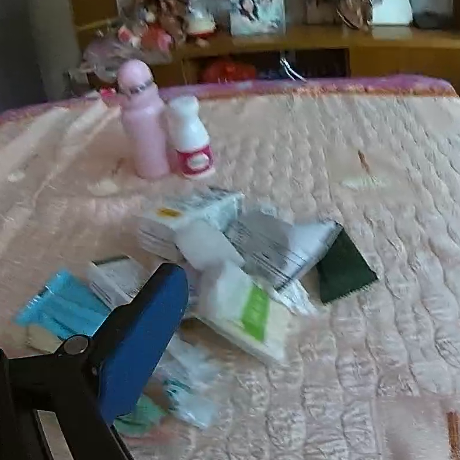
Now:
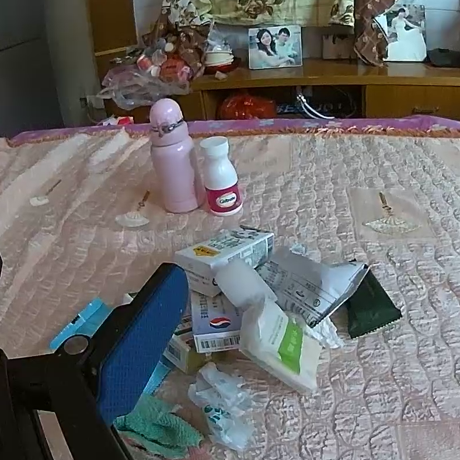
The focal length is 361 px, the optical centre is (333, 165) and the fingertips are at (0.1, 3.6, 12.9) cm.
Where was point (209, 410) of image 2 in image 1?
[168, 383]
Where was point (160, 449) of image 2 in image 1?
[121, 426]
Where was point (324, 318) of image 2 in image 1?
[293, 282]
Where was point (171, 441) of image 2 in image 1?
[132, 418]
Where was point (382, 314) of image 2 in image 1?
[356, 278]
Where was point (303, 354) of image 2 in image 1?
[269, 321]
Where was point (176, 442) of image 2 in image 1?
[136, 418]
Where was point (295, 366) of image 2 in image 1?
[260, 334]
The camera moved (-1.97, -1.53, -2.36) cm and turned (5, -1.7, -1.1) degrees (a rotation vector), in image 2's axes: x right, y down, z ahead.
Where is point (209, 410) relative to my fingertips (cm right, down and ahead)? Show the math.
Match in image 1: (168, 383)
Lens distortion: too large to triangulate
Estimated depth: about 20.6 cm
Right of the camera: about -8.9 cm
Down from the camera: about 17.7 cm
Offset = (right, down, depth) - fingertips = (-8.9, 17.7, 20.6) - (0.1, 3.6, 12.9) = (-9.0, 14.1, 7.7) cm
Would closing now pinch that exact spot? no
